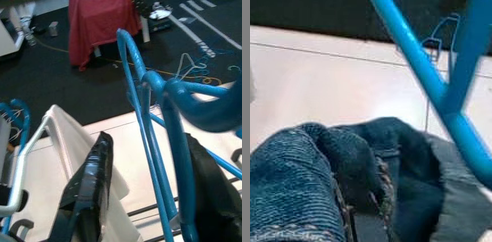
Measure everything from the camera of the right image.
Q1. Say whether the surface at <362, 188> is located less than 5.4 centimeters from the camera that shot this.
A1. No.

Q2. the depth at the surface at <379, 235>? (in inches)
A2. It's about 3.2 inches away.

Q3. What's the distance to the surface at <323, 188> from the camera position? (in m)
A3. That's 0.088 meters.

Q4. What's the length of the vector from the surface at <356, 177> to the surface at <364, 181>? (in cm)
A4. Estimated: 0.4 centimeters.

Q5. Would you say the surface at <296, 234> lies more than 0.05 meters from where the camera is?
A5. Yes.

